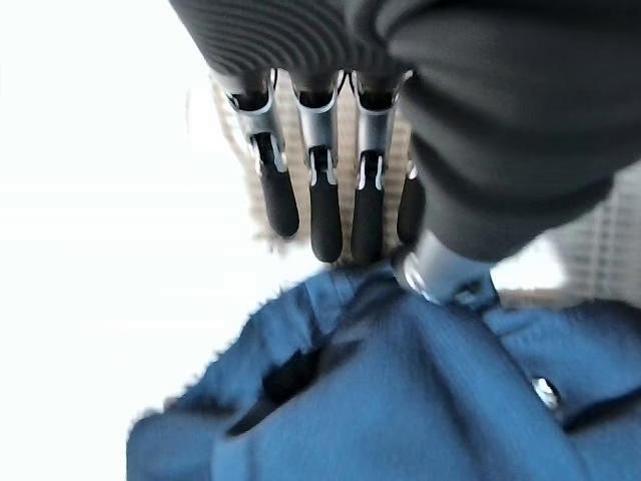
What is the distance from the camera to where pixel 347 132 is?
0.15m

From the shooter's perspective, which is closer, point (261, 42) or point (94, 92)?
point (261, 42)

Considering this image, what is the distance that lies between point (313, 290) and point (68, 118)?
0.17 meters

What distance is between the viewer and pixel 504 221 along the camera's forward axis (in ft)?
0.21

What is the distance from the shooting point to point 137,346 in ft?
0.58

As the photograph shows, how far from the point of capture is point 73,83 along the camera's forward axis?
0.17m

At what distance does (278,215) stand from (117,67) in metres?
0.12

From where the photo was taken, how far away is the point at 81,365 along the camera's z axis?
181mm

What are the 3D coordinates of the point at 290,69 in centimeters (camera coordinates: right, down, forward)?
(-0.9, -4.7, 7.9)

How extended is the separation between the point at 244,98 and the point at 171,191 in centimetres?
8.5

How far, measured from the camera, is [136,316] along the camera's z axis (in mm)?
175

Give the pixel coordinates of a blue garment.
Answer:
(401, 392)

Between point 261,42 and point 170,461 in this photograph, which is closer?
point 261,42

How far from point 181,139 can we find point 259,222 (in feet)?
0.20

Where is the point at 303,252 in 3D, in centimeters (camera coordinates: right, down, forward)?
(-1.2, -0.3, 16.1)

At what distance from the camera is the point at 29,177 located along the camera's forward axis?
17.6 centimetres

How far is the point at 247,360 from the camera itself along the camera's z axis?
5.69 inches
